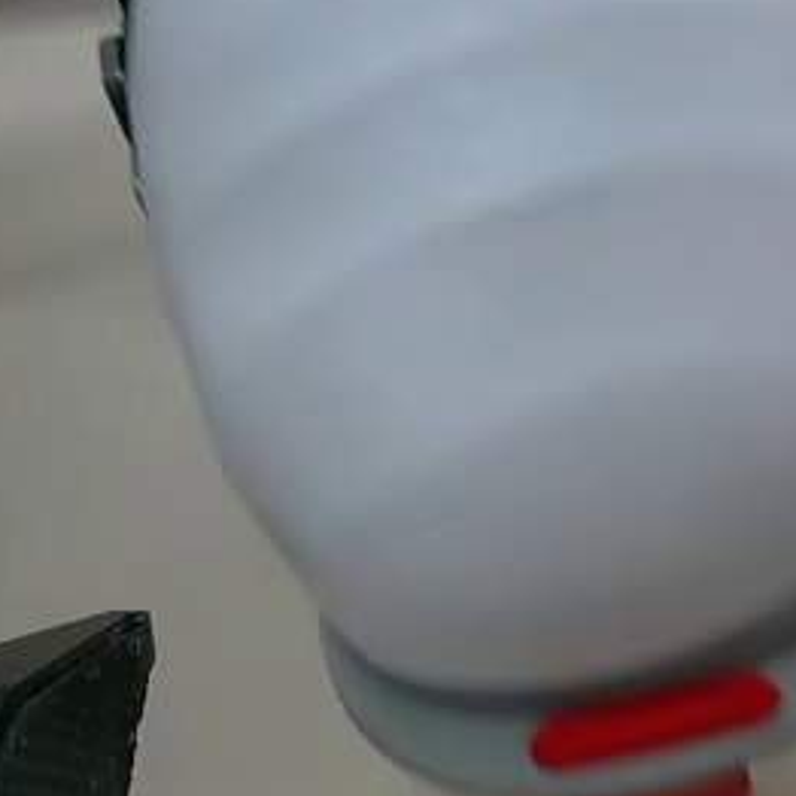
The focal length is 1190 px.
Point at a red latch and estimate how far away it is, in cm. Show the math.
Location: (651, 721)
Edges: (530, 751), (778, 691)
Size in the image = √((778 - 530)² + (751 - 691)²) = 255 px
Actual size ≈ 1.9 cm
Distance from the camera = focal length × actual size / size in the image = 1190 × 1.9 / 255 = 8.9 cm
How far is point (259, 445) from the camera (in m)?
0.085
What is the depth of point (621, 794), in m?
0.091
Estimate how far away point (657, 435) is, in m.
0.078
